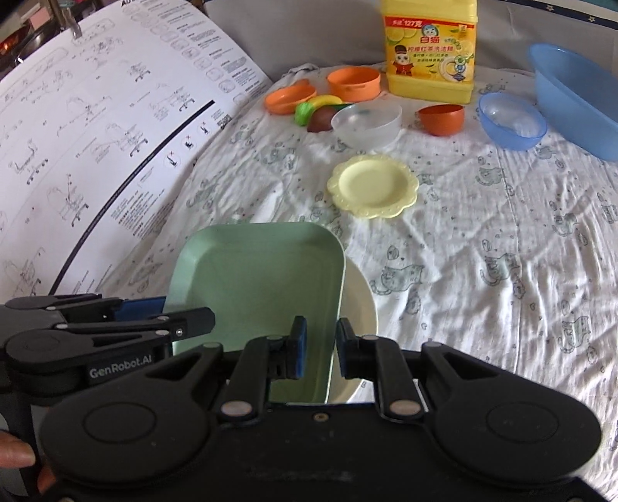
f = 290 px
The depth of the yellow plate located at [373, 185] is 12.2 in.
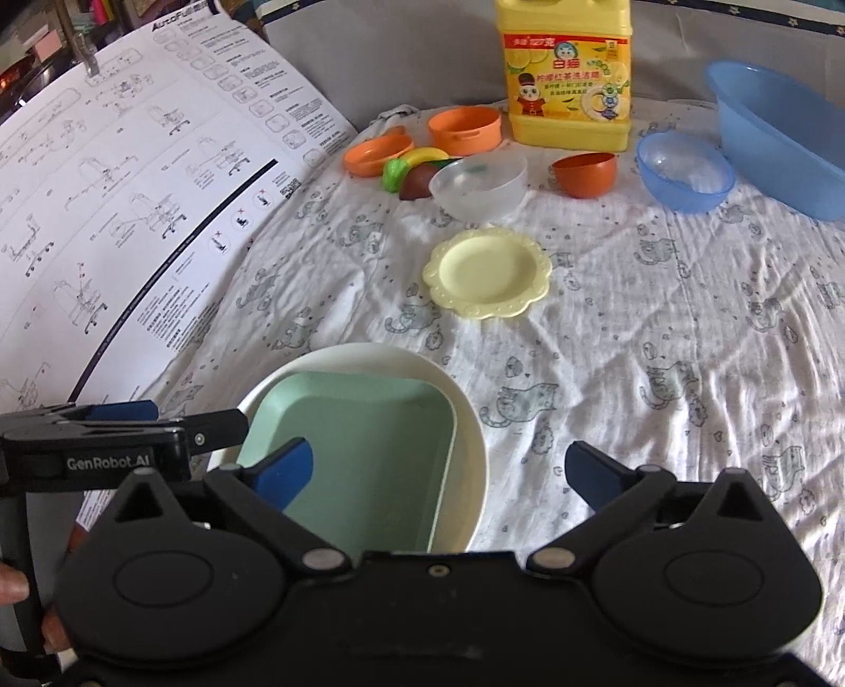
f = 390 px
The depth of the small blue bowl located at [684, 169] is 13.5 in.
